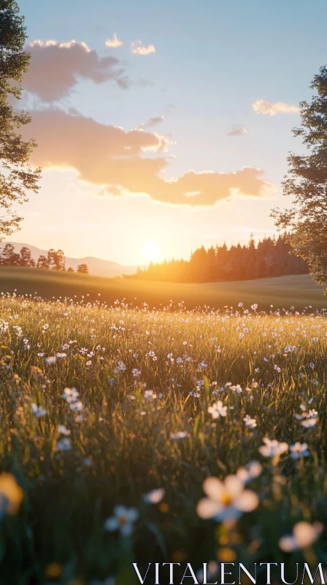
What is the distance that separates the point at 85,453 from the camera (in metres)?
2.30

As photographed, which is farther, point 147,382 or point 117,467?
point 147,382

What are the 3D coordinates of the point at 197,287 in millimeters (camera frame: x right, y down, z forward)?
(5695, -919, 64562)

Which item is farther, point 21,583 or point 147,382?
point 147,382

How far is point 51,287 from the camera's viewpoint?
134 ft

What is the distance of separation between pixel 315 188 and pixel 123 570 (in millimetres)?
23658

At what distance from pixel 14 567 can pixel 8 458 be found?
30.0 inches

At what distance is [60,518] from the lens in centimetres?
173

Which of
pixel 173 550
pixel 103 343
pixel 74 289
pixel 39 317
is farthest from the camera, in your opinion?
pixel 74 289

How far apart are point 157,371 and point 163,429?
297 centimetres

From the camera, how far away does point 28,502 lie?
1.80 m

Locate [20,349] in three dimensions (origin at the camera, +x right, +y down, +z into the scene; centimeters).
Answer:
(-220, 88, 593)

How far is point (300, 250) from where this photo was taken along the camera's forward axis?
21.9 meters

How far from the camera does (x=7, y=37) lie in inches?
762

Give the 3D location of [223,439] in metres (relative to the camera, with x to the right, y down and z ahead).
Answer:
(0.42, 1.03, 2.69)

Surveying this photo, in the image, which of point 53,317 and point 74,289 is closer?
point 53,317

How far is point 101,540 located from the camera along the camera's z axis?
1517 millimetres

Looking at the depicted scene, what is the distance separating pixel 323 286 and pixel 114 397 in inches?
2681

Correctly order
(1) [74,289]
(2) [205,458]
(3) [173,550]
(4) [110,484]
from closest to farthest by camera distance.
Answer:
(3) [173,550], (4) [110,484], (2) [205,458], (1) [74,289]

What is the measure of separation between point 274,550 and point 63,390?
10.8 ft

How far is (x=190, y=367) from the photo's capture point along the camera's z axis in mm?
5500

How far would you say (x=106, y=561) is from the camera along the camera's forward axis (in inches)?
52.3

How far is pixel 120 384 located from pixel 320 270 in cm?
1949
